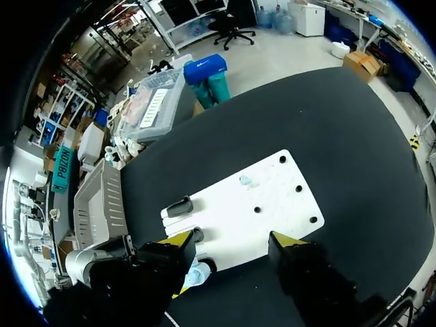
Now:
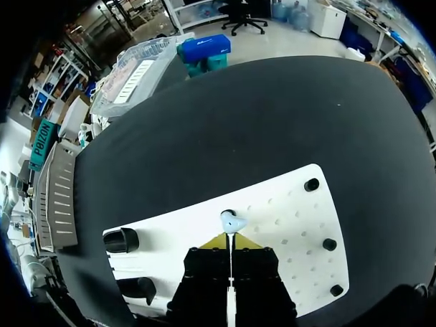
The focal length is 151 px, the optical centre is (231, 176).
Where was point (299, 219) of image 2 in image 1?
[279, 177]
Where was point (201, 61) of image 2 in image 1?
[203, 81]
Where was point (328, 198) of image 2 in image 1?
[293, 165]
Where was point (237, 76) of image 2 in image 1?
[238, 106]
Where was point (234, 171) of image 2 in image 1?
[243, 159]
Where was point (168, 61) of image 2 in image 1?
[181, 88]
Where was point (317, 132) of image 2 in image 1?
[285, 132]
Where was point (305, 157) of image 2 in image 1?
[279, 147]
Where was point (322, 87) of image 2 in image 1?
[289, 103]
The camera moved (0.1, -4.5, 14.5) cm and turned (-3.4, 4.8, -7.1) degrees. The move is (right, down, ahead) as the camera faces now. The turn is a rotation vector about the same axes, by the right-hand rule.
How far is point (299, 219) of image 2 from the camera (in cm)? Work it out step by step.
Match in image 1: (279, 177)
Lens distortion: too large to triangulate
Depth by eye ~ 12.5 cm
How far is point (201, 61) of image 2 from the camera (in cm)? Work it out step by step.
Match in image 1: (203, 81)
Lens distortion: too large to triangulate
Depth by eye ~ 85.3 cm
